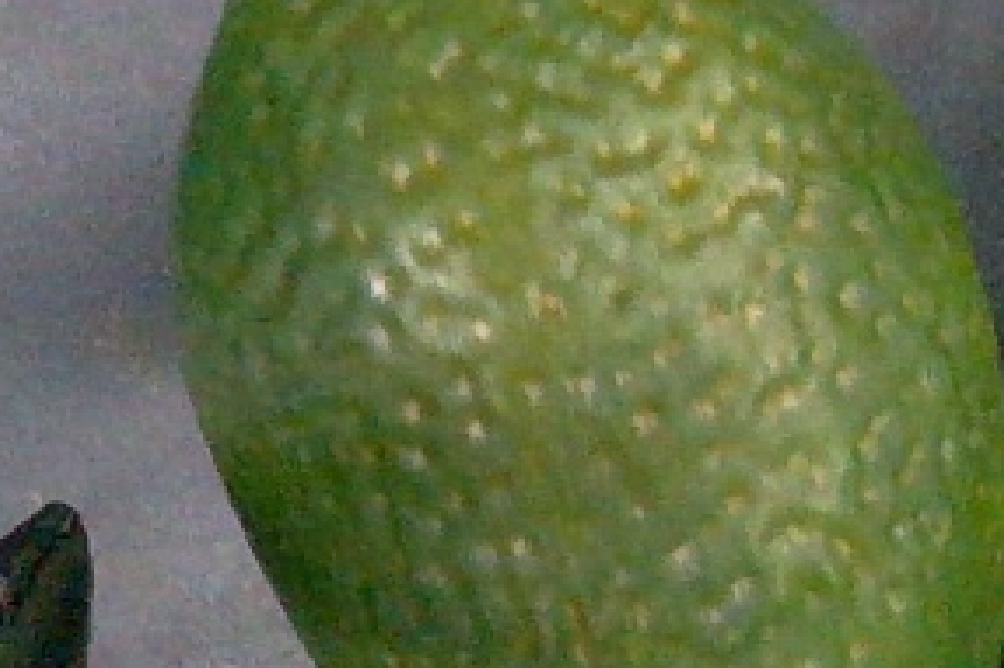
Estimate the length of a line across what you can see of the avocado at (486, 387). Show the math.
Physical size ~ 5.1 cm
Edges: (232, 501), (945, 184)
Size in the image = sqrt((945 - 232)**2 + (501 - 184)**2) = 780 px
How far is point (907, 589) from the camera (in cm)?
8.6
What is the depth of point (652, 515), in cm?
8.0
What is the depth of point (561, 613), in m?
0.082
